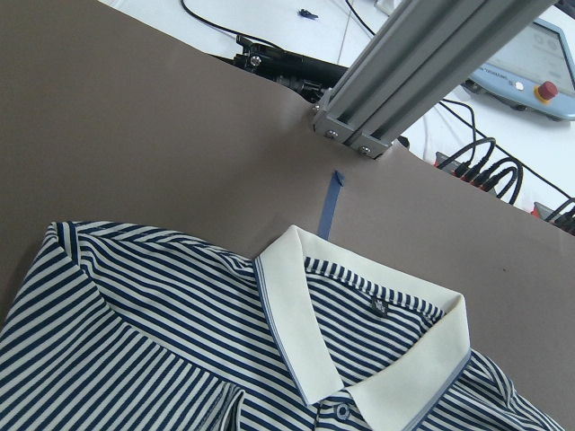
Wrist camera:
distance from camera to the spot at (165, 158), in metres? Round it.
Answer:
0.30 m
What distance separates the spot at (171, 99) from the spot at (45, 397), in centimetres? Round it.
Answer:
21 cm
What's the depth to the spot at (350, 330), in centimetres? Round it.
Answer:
30 cm
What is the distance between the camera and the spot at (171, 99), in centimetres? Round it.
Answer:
32 cm
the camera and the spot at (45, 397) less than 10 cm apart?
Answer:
No
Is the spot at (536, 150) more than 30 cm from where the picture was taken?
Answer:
Yes
